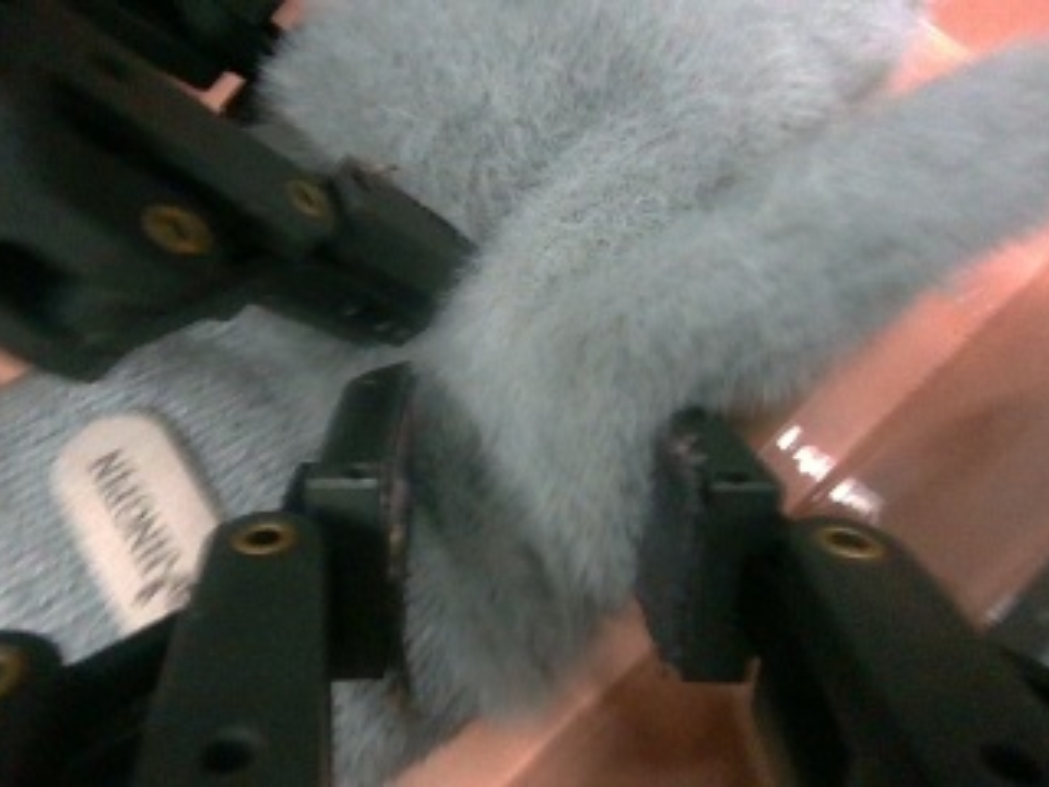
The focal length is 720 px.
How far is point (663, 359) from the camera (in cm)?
10.0
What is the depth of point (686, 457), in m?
0.080
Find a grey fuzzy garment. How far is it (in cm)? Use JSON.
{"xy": [716, 214], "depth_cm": 9.5}
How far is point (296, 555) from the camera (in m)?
0.066
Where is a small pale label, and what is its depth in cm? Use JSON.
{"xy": [139, 516], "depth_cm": 11.3}
